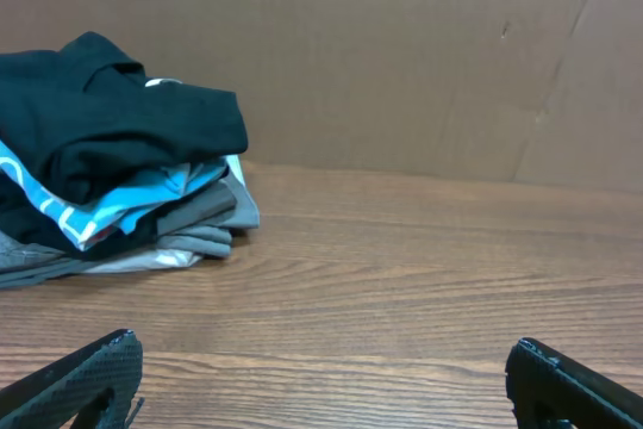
Question: To line the hand up with the dark cloth at pixel (89,126), how far left or right, and how far up or down?
A: left: 0.17 m and up: 0.01 m
B: right: 0.17 m and up: 0.01 m
Answer: A

